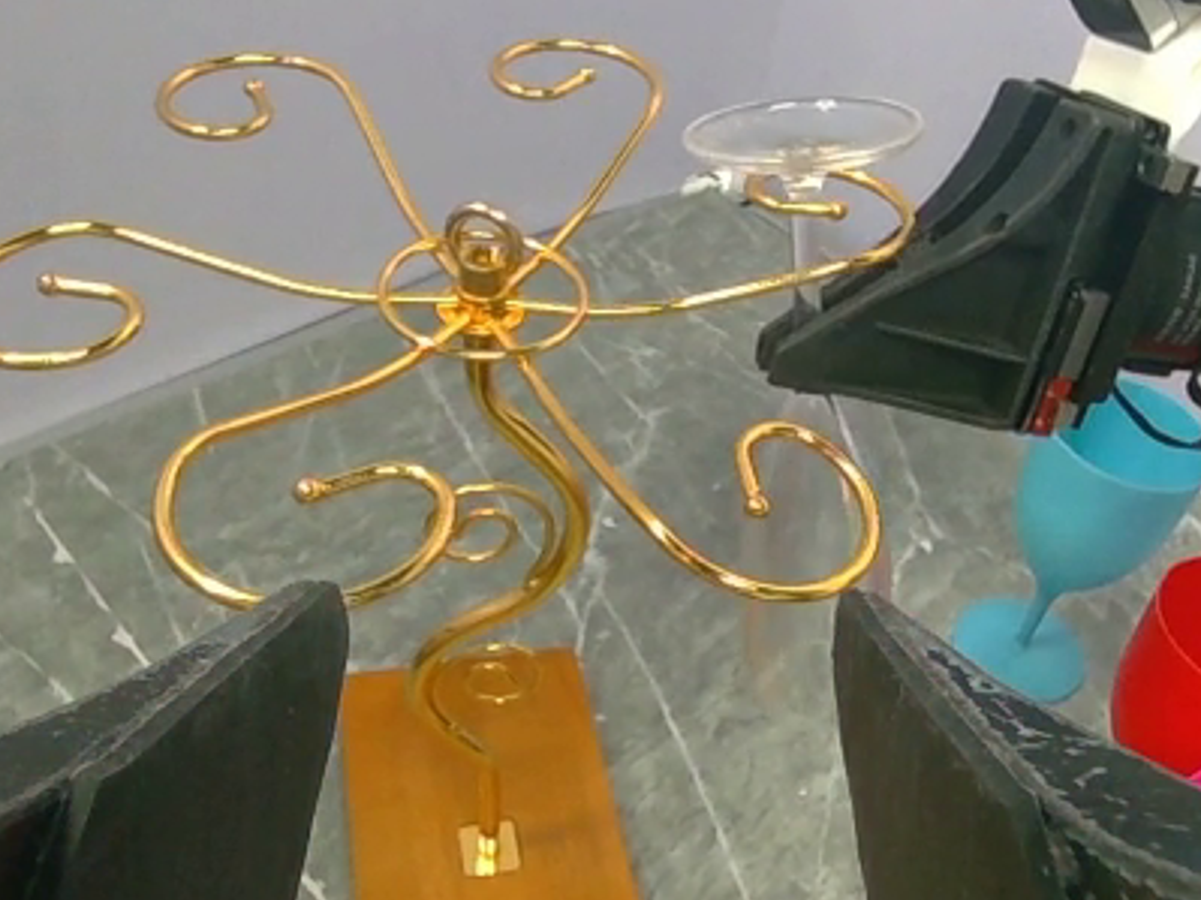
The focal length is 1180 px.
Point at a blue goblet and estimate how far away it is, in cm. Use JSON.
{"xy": [1109, 489], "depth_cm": 53.0}
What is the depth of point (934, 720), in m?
0.110
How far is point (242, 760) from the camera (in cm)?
11.4
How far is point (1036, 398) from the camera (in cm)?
36.6
